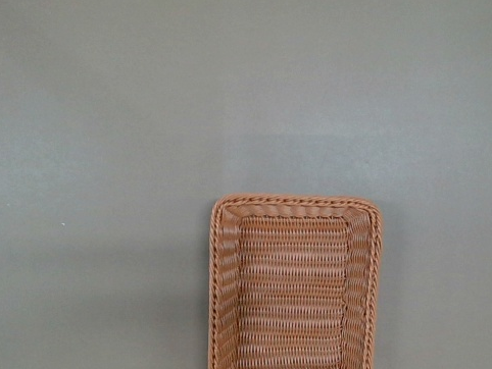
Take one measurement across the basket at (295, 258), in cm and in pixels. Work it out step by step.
True size ≈ 24.1 cm
Edge pixels: (210, 306), (374, 309)
Apparent size = √((374 − 210)² + (309 − 306)²) = 164 px
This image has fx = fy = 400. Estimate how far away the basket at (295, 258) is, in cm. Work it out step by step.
Depth = focal length × true size / apparent size = 400 × 24.1 / 164 = 58.8 cm
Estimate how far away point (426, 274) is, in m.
0.63
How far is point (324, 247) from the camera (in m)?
0.62
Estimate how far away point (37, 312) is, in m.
0.63
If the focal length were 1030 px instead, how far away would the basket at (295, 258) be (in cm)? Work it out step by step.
Depth = focal length × true size / apparent size = 1030 × 24.1 / 164 = 151.4 cm
